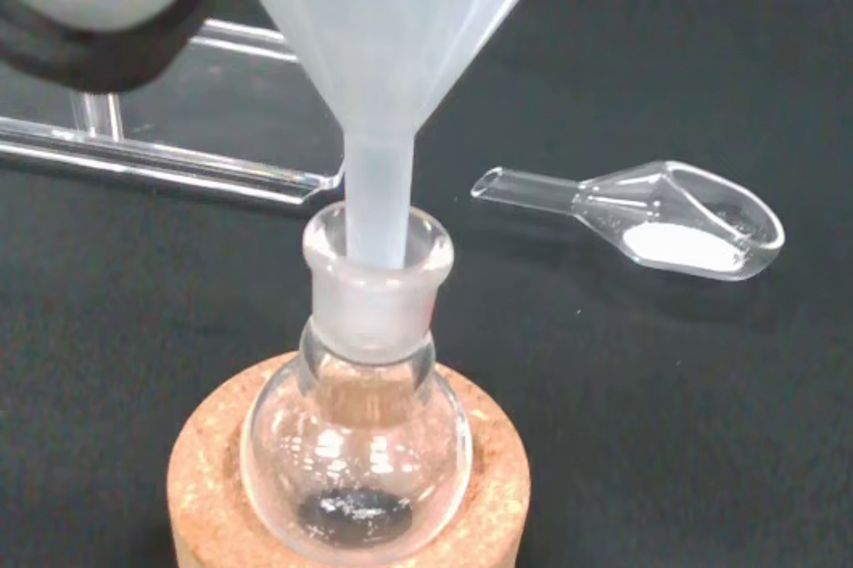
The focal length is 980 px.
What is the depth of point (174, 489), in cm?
20.4
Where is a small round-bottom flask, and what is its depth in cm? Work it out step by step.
Position in the image: (356, 444)
Endpoints: (266, 384), (448, 384)
Apparent span = 448 - 266 = 182 px
Actual span ~ 3.7 cm
Distance from the camera = focal length * actual span / apparent span = 980 * 3.7 / 182 = 19.9 cm
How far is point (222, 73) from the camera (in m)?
0.372
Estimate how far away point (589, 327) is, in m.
0.308
